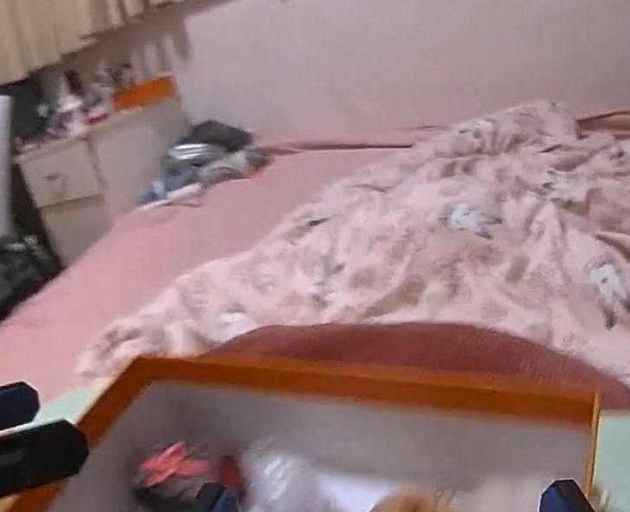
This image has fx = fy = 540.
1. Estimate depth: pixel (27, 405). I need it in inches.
Approx. 8.3 in
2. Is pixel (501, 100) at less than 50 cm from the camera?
Nope
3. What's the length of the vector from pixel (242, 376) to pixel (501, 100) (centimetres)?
Approx. 121.8 cm
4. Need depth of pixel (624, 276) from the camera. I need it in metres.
Approx. 0.478 m
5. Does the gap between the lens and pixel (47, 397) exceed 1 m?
Nope
